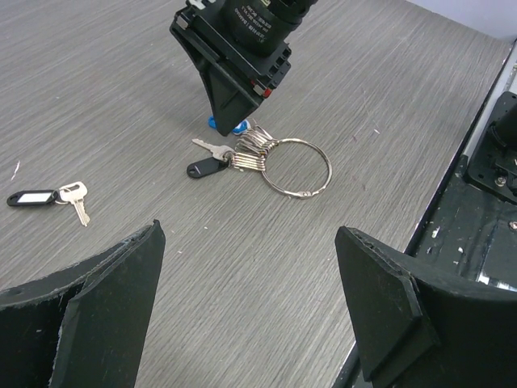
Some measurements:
Name the horizontal side of the gripper, as seen in the picture, where the black tag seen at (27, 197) is.

left

Which side should the gripper move toward to decrease its distance from the key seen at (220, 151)?

left

